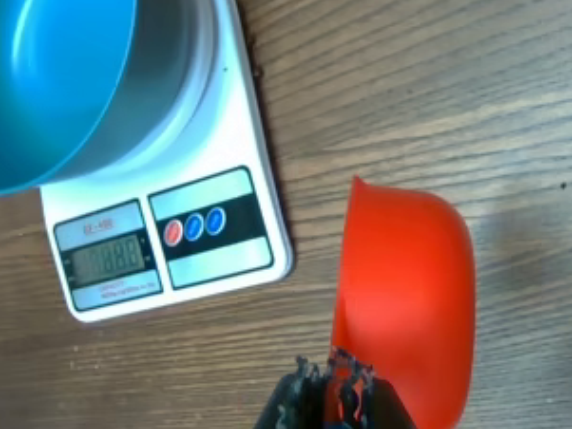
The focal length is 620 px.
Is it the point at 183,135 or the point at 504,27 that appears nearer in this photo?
the point at 504,27

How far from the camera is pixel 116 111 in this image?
27.1cm

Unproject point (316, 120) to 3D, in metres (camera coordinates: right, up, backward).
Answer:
(0.017, 0.051, -0.331)

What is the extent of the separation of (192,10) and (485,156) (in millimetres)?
162

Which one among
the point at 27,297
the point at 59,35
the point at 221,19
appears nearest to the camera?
the point at 221,19

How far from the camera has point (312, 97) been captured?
0.332 meters

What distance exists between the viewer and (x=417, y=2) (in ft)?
1.000

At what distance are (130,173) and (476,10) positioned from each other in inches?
8.19

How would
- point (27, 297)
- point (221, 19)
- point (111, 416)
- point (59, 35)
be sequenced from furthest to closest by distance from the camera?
point (27, 297) → point (111, 416) → point (59, 35) → point (221, 19)

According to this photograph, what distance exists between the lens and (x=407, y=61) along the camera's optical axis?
0.307m

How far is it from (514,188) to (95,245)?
23.9 centimetres

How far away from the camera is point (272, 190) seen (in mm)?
327

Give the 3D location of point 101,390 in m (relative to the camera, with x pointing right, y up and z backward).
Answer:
(-0.112, -0.108, -0.401)

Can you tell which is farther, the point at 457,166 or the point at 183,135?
the point at 183,135

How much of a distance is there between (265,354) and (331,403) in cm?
27.1

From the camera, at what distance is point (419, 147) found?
0.305m

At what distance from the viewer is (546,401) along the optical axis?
277mm

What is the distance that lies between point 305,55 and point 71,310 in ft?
0.682

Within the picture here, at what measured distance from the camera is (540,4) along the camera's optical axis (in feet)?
0.906

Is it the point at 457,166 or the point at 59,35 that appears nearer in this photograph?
the point at 457,166

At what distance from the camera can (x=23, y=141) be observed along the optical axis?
352 mm

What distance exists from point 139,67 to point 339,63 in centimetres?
10.8

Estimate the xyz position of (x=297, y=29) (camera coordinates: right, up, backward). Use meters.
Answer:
(0.007, 0.102, -0.336)
